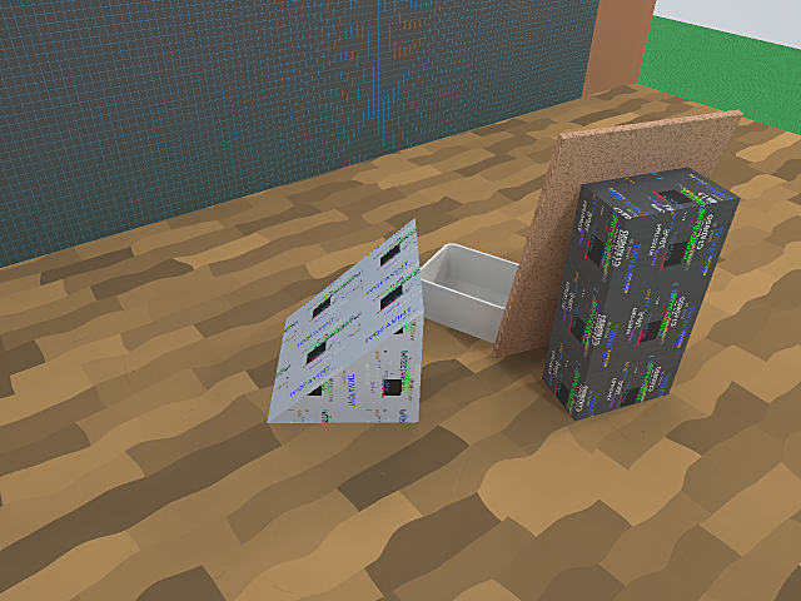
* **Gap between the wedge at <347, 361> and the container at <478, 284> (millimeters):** 7
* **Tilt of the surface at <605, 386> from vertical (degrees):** 0
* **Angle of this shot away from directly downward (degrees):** 54
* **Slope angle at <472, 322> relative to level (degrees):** 90
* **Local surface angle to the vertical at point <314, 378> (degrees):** 47
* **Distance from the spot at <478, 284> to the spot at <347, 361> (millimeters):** 194
